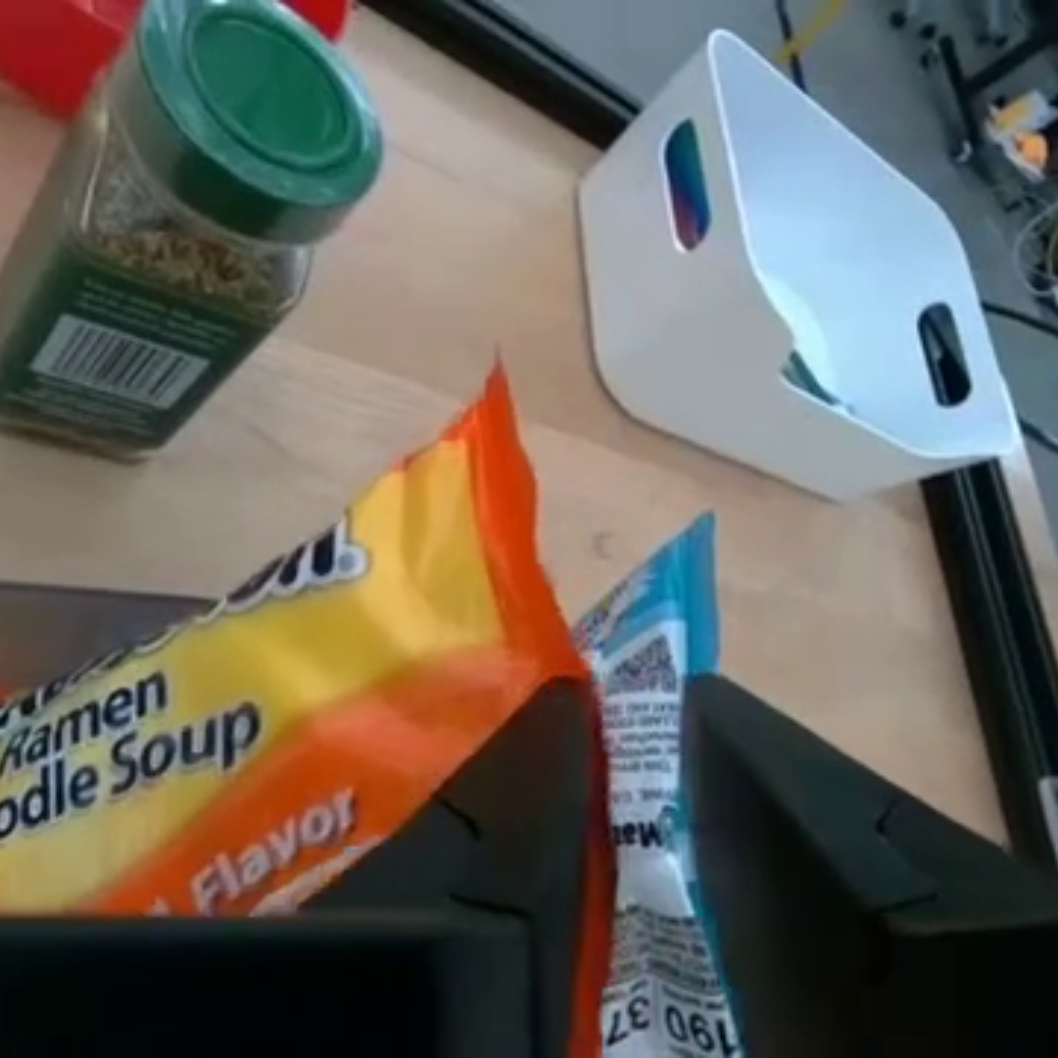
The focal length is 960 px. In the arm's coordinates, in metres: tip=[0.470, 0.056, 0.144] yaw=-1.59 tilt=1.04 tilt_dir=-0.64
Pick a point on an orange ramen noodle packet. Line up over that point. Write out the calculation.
Orange ramen noodle packet: pixel (207, 733)
Where the gripper would land: (122, 829)
Gap right in the picture ≈ -0.026 m (measured parallel to the ground, though from here the point appears right of the landing spot)
Gap up in the picture ≈ 0.002 m
Picture right, in the arm's axes = (cos(yaw), sin(yaw)) = (cos(-1.59), sin(-1.59)) = (-0.019, -1.000)
Picture up, in the arm's axes = (-sin(yaw), cos(yaw)) = (1.000, -0.019)
Move = gap right * picture right + gap up * picture up = -0.026 * (-0.019, -1.000) + 0.002 * (1.000, -0.019) = (0.002, 0.026) m
New position = tip + move = (0.470, 0.056) + (0.002, 0.026) = (0.472, 0.082) m
Distance to move = sqrt(0.002^2 + 0.026^2) = 0.026 m
Lined up already (within 0.02 m)? 0.026 >= 0.02, so no
